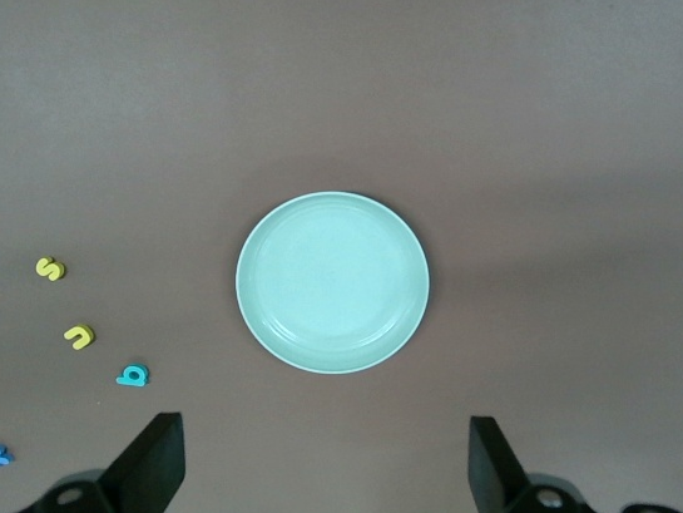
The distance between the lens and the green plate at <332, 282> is 52.3 cm.
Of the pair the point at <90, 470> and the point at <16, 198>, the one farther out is the point at <90, 470>.
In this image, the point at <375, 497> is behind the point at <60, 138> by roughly 11.3 cm.
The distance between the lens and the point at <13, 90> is 47.9 cm.
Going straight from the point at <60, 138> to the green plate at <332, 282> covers 30.9 cm.
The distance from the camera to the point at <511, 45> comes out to 45.5 cm.
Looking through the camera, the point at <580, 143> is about 47.9 cm away.
